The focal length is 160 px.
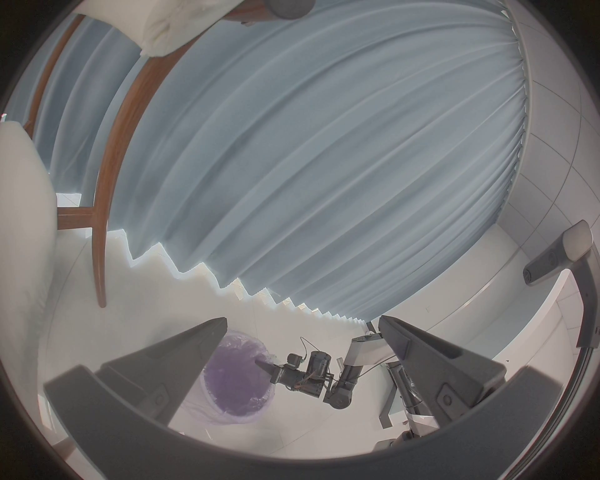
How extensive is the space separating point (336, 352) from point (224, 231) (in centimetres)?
130.9

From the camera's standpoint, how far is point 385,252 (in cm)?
94.2

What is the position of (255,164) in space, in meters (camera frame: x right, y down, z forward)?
(-0.126, -0.216, 0.421)

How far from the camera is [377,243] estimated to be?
89.4 centimetres

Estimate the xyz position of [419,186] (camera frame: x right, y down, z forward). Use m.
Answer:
(0.588, -0.267, 0.661)

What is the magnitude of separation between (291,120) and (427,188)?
716 mm

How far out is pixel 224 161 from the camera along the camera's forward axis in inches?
17.10

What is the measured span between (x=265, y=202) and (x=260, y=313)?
2.079ft

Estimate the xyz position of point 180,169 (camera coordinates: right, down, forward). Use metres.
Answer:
(-0.296, -0.177, 0.327)

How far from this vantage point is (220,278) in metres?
0.72

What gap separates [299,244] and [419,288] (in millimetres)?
2176

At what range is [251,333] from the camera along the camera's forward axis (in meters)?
0.72

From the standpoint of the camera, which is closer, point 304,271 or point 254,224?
point 254,224

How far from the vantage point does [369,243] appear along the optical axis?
0.78 metres

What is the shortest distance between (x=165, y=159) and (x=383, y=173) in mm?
732

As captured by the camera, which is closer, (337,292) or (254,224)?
(254,224)

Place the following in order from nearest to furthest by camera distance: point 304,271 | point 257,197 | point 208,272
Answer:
point 257,197 < point 208,272 < point 304,271

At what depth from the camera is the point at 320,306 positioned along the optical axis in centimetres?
128.7

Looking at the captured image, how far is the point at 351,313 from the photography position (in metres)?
1.70

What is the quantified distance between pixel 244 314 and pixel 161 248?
0.51 m

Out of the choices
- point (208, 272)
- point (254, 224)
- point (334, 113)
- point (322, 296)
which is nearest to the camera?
point (334, 113)

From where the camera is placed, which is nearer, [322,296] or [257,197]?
[257,197]

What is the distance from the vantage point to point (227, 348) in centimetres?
40.0
